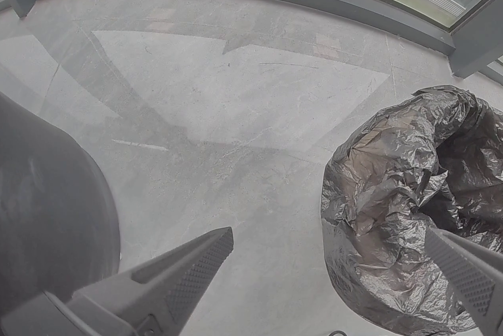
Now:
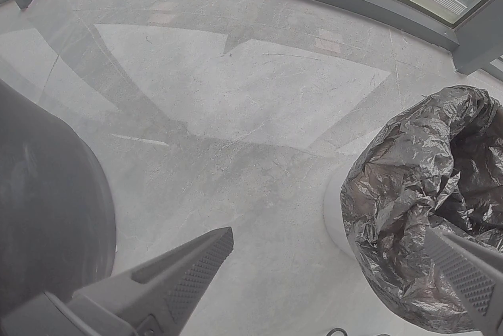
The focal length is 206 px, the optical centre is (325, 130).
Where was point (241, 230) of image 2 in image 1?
[242, 237]
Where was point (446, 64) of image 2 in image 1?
[442, 68]
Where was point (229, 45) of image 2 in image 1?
[227, 54]
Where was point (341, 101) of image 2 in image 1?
[338, 108]
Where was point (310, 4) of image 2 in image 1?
[307, 11]
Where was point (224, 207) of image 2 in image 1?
[225, 214]
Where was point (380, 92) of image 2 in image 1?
[377, 98]
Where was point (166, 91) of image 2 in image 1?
[166, 101]
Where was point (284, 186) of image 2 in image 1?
[283, 193]
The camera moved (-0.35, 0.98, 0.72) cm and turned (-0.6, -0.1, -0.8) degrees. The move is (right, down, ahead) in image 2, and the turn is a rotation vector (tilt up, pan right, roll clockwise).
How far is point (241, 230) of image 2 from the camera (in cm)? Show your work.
Same point in image 1: (242, 237)
Lens distortion: too large to triangulate
Estimated depth ≈ 27.7 cm
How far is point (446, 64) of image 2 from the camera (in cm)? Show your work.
Same point in image 1: (442, 68)
Lens distortion: too large to triangulate
Estimated depth ≈ 56.1 cm
